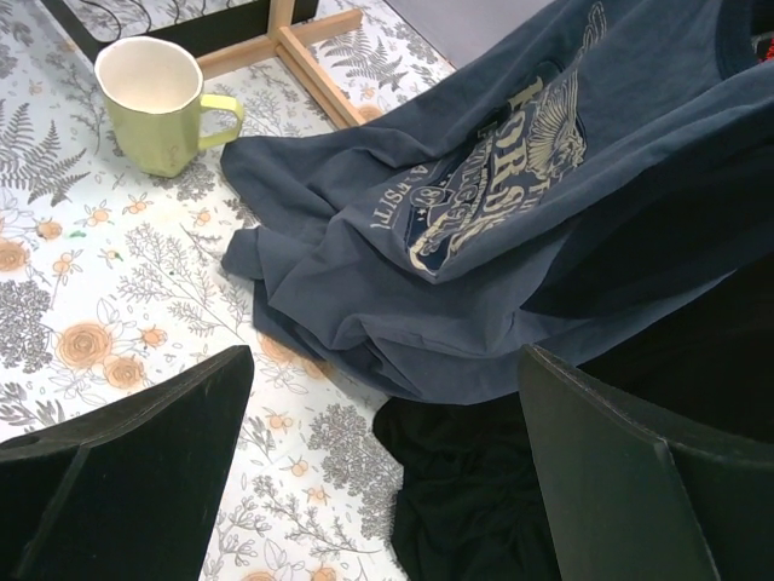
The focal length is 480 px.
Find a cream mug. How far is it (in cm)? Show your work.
Pixel: (149, 78)
Opposite edges: (118, 144), (198, 66)
Size in the image = sqrt((198 - 118)^2 + (144 - 66)^2) = 112 px
Real size: about 10.5 cm
Distance = focal length * real size / size in the image = 480 * 10.5 / 112 = 45.0 cm
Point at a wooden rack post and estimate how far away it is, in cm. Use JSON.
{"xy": [286, 41], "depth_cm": 56.1}
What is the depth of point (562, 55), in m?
0.39
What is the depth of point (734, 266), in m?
0.23
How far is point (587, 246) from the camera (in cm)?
26.4
